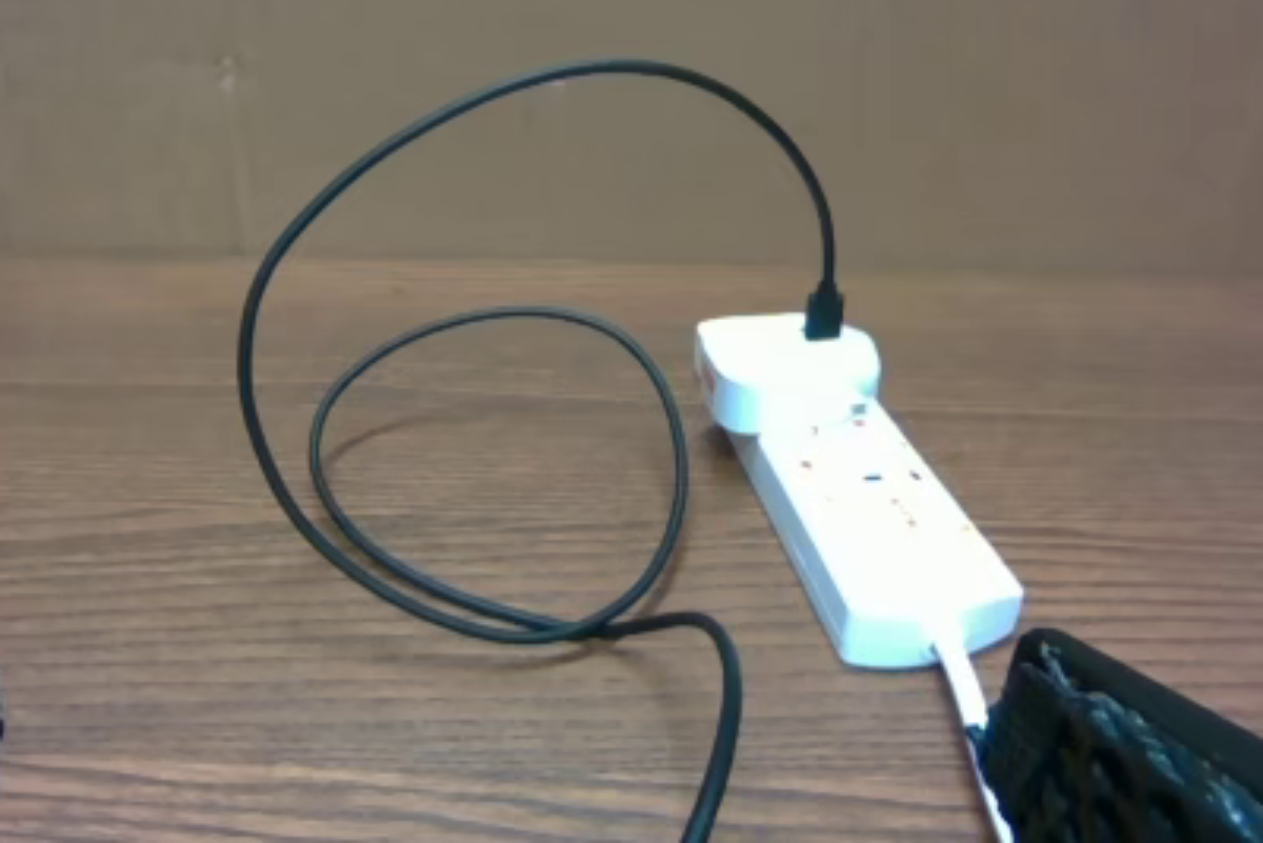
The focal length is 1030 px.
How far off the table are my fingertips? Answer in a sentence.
The fingertips are 182 mm off the table.
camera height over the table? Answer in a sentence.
The camera is 255 mm above the table.
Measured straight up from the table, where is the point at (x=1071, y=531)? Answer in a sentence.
The point at (x=1071, y=531) is 0 mm above the table.
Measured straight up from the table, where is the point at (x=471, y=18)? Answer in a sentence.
Relative to the table, the height of the point at (x=471, y=18) is 145 mm.
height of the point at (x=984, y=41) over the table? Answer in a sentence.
Measured up from the table, the point at (x=984, y=41) is at 136 mm.
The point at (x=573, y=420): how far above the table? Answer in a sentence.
The point at (x=573, y=420) is 0 mm above the table.
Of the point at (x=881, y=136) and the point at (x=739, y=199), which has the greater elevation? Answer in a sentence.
Of the point at (x=881, y=136) and the point at (x=739, y=199), the point at (x=881, y=136) is higher.
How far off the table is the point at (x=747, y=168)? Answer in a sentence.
The point at (x=747, y=168) is 60 mm above the table.
